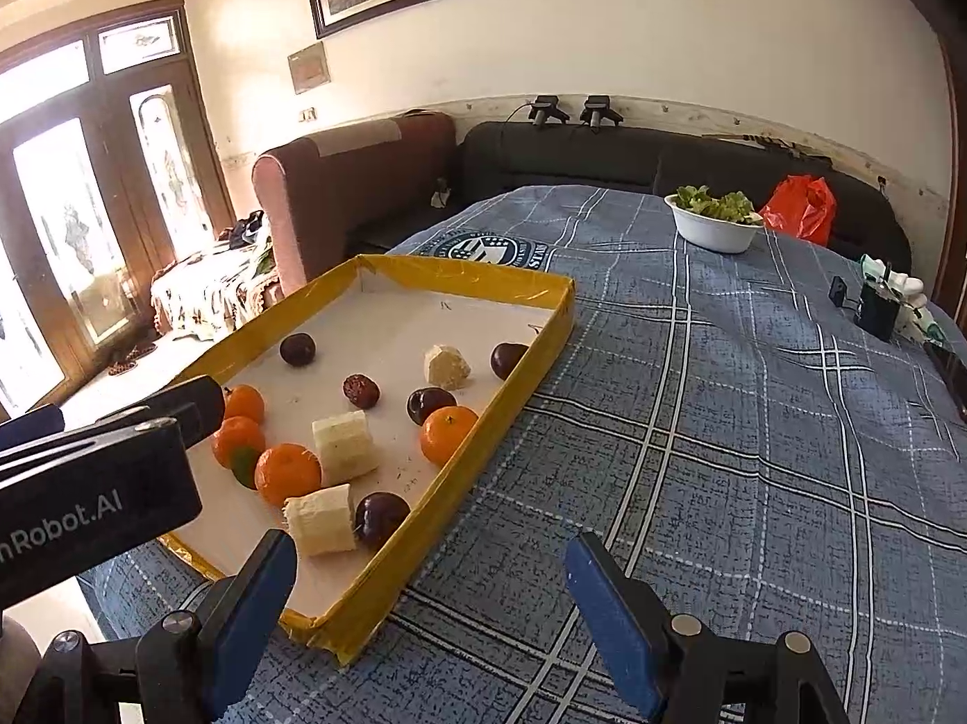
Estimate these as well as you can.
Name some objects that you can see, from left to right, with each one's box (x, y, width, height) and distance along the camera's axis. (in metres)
1. yellow-edged white tray: [164, 256, 410, 407], 0.382 m
2. dark purple grape: [279, 333, 37, 34], 0.331 m
3. peeled banana piece: [283, 483, 74, 74], 0.189 m
4. peeled banana piece: [312, 411, 66, 75], 0.222 m
5. black leather sofa: [346, 122, 565, 151], 1.453 m
6. dark purple grape: [354, 492, 56, 59], 0.192 m
7. dark purple grape: [407, 387, 50, 39], 0.250 m
8. peeled banana piece: [424, 345, 47, 46], 0.282 m
9. dark purple grape: [490, 343, 38, 37], 0.279 m
10. white bowl: [664, 194, 98, 60], 0.423 m
11. green lettuce: [675, 185, 88, 40], 0.416 m

